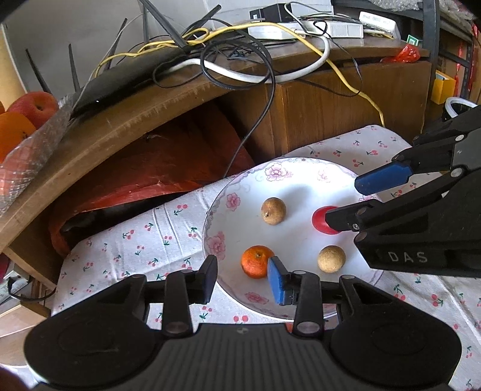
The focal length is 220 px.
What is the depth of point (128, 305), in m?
0.067
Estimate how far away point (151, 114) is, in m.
0.176
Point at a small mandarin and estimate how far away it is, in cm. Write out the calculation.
Pixel: (255, 261)
Endpoints: (250, 277), (261, 245)
Size in the image = sqrt((261 - 250)^2 + (277 - 245)^2) = 34 px
Actual size ≈ 3.0 cm
Distance from the camera = focal length * actual size / size in the image = 220 * 3.0 / 34 = 19.4 cm
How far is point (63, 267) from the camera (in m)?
0.244
